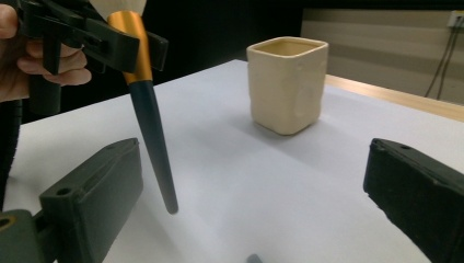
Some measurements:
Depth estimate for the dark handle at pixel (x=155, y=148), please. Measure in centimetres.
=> 16.9 cm
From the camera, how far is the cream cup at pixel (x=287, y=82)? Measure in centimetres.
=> 27.2 cm
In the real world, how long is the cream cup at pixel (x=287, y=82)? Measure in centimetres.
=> 13.8 cm
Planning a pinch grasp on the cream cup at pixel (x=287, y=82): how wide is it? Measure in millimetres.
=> 95 mm
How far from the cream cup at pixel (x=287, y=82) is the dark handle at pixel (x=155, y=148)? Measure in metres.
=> 0.170 m
